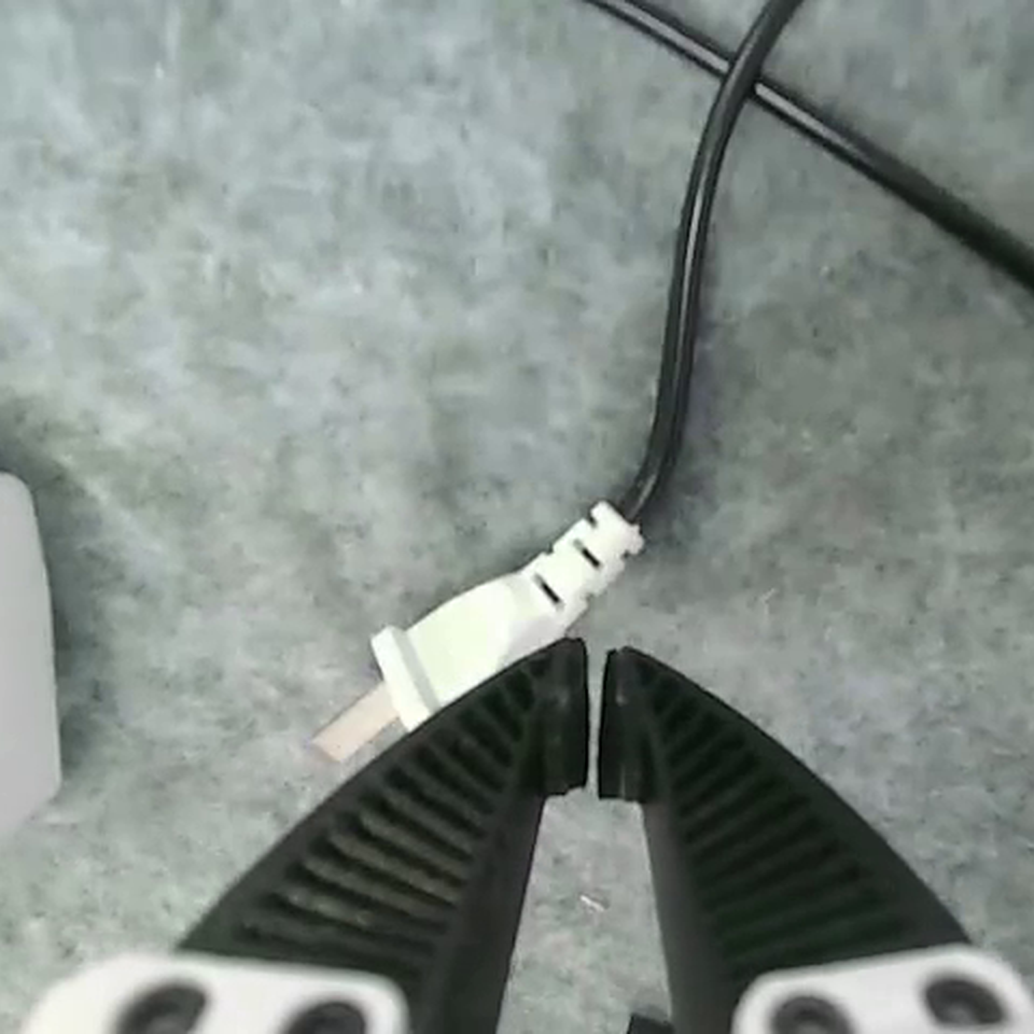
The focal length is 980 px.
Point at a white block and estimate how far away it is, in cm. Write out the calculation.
Pixel: (5, 649)
Edge pixels: (10, 474), (10, 832)
Span in the image = 832 - 474 = 358 px
Real span ~ 5.2 cm
Depth = focal length * real span / span in the image = 980 * 5.2 / 358 = 14.2 cm
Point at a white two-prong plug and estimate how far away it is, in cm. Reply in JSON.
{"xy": [490, 630], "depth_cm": 13.9}
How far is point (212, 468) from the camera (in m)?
0.141
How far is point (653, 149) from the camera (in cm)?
12.6
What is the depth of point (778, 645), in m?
0.145
